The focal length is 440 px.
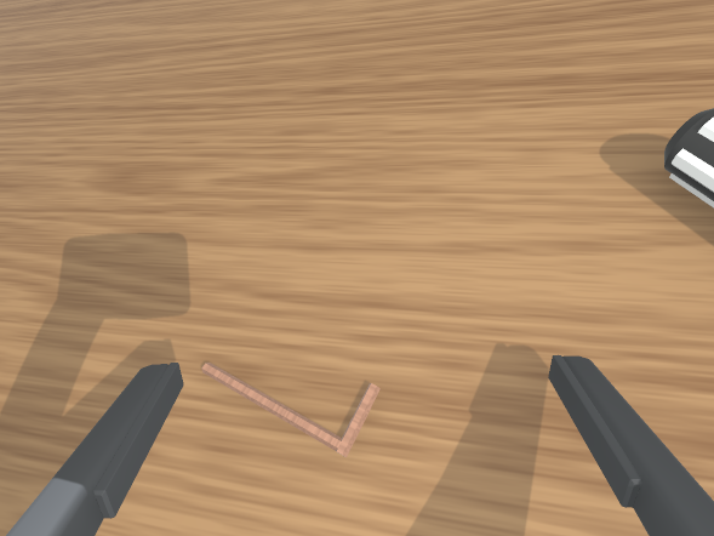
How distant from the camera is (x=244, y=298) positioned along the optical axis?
0.423 feet

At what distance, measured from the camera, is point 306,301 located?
0.407ft

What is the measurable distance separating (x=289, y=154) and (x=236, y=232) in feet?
0.12

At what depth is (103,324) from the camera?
13.4 cm

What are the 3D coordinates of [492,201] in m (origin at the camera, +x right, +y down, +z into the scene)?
(0.040, -0.020, 0.129)

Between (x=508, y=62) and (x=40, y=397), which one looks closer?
(x=40, y=397)

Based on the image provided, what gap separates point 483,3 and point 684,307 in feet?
0.49

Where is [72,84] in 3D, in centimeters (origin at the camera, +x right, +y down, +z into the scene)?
(-14.1, -9.1, 21.5)

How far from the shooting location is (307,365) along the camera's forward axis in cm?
11.4

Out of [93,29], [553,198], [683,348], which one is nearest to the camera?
[683,348]

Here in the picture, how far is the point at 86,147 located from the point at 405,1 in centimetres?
15.4

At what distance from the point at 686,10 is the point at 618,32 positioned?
1.02 inches

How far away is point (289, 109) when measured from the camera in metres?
0.17

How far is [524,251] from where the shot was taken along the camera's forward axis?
0.388 feet

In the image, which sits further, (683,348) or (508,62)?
(508,62)

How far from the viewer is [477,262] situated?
0.12 meters

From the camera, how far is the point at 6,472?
116 millimetres
